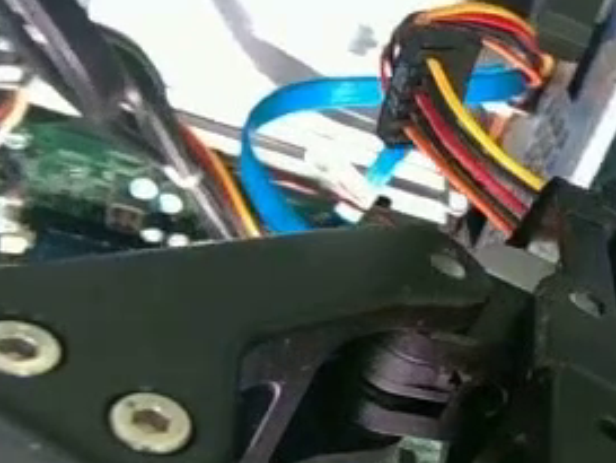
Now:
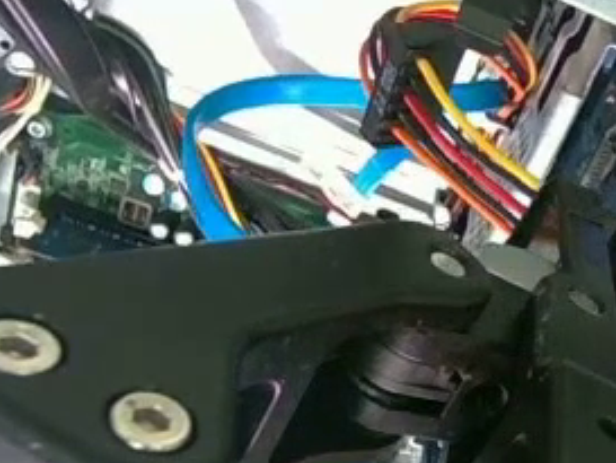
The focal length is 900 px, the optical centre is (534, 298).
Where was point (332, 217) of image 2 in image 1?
[342, 210]
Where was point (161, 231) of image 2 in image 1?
[154, 235]
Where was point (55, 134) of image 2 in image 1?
[34, 144]
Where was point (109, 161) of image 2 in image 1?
[91, 168]
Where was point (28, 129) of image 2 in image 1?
[6, 142]
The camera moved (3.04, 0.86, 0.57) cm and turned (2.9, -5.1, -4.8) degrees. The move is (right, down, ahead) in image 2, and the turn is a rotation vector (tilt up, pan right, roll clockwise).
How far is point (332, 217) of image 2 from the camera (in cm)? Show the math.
Match in image 1: (342, 210)
Lens distortion: small
Without the rotation = (342, 210) rotated by (-2.9, 5.1, 4.8) degrees = (431, 245)
Disparity in x = 431 − 332 = 99 px
Pixels from centre = 431 − 534 = -103 px
Depth = (focal length × move right − pixels from centre × move ahead) / disparity = (900 × 3.04 − (-103) × 0.57) / 99 = (2736 − (-58.71)) / 99 = 2794.71 / 99 = 28.2 cm
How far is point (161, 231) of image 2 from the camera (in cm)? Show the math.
Match in image 1: (154, 235)
Lens distortion: small
Without the rotation = (154, 235) rotated by (-2.9, 5.1, 4.8) degrees = (251, 255)
Disparity in x = 251 − 161 = 90 px
Pixels from centre = 251 − 534 = -283 px
Depth = (focal length × move right − pixels from centre × move ahead) / disparity = (900 × 3.04 − (-283) × 0.57) / 90 = (2736 − (-161.31)) / 90 = 2897.31 / 90 = 32.2 cm
